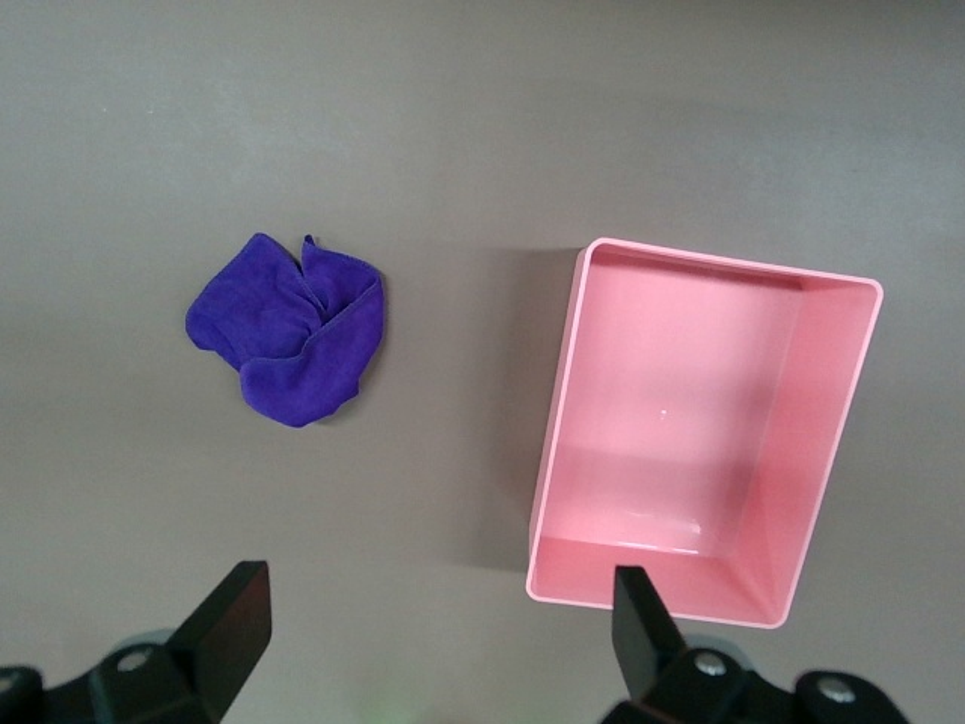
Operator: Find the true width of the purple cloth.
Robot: roughly 16.6 centimeters
